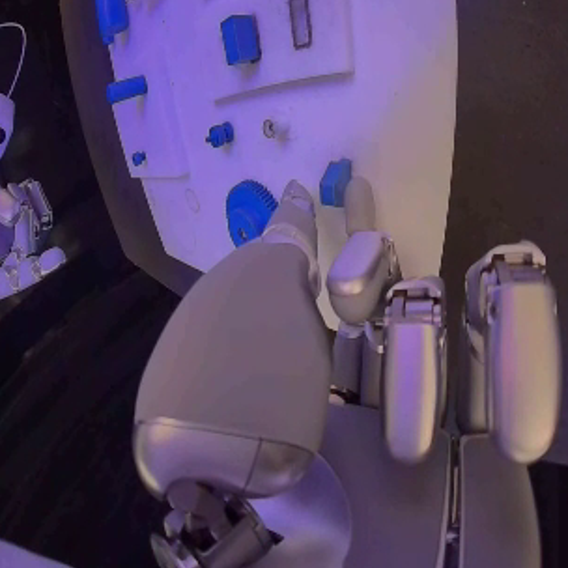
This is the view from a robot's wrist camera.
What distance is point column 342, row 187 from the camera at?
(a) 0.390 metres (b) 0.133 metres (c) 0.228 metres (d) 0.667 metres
(b) 0.133 metres
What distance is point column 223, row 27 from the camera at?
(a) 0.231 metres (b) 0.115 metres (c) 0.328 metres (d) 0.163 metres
(b) 0.115 metres
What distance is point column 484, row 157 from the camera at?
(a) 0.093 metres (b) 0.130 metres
(a) 0.093 metres
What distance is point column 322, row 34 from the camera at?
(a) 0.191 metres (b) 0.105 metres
(b) 0.105 metres
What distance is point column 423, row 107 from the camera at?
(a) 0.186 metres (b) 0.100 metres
(b) 0.100 metres
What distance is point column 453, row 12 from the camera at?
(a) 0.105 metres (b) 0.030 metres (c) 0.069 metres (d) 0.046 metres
(c) 0.069 metres
